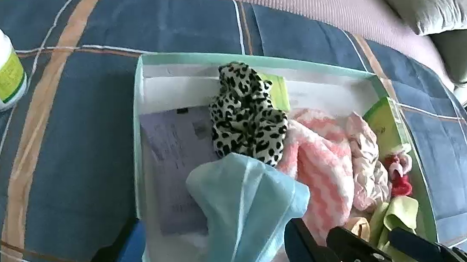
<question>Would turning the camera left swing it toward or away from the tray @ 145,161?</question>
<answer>toward</answer>
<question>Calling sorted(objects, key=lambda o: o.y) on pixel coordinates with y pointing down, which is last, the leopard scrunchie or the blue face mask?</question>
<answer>the blue face mask</answer>
